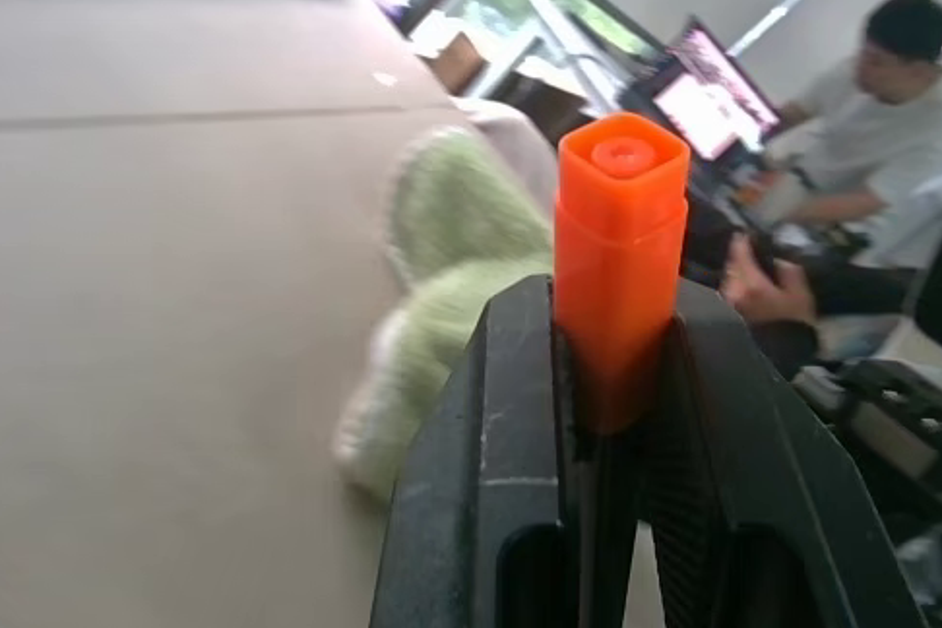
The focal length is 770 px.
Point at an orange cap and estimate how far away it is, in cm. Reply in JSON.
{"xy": [623, 206], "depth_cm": 7.0}
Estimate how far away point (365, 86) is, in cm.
51.8
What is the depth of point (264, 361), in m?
0.283
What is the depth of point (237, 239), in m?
0.318
